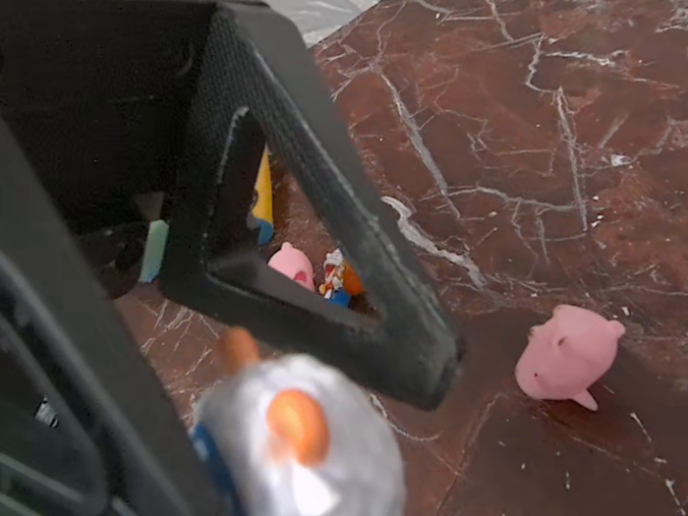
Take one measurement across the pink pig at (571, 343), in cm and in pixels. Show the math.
Actual span ≈ 3.9 cm
Edge pixels: (553, 398), (583, 308)
Apparent span = √((583 − 553)² + (398 − 308)²) = 95 px
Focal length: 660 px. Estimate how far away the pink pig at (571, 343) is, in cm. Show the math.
Distance = focal length × actual span / apparent span = 660 × 3.9 / 95 = 27.1 cm
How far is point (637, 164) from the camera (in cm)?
39.1
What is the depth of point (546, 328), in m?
0.297
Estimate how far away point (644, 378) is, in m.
0.294
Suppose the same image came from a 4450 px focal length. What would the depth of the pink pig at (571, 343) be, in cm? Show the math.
Distance = focal length × actual span / apparent span = 4450 × 3.9 / 95 = 182.7 cm
